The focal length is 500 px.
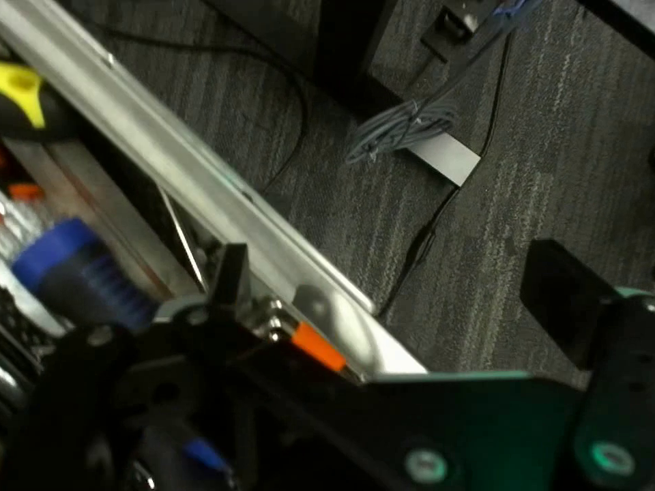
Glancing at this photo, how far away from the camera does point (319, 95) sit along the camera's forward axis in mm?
1067

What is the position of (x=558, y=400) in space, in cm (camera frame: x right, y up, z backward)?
(3.9, -2.6, -8.6)

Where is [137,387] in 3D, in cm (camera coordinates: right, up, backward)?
(-3.7, -2.8, -9.8)

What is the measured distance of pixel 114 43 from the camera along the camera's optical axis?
1071 millimetres

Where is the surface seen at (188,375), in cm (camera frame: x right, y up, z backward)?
(-2.8, -2.6, -10.0)

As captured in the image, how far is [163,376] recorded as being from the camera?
3.88 inches

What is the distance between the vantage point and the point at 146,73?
3.505 ft

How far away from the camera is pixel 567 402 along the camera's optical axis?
0.086 m

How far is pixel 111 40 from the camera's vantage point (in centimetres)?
107.1

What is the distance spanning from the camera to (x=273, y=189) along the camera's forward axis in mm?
1065

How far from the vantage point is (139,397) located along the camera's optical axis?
3.84 inches

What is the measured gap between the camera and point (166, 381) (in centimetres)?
9.8
